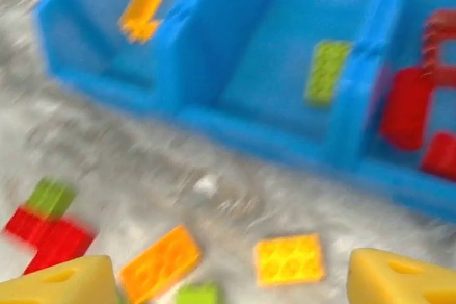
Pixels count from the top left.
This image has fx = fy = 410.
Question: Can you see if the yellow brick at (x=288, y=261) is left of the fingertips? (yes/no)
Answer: No.

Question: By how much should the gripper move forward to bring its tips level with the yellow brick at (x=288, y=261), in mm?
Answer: About 160 mm.

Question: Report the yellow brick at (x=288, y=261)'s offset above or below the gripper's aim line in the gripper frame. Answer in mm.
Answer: Down 157 mm.

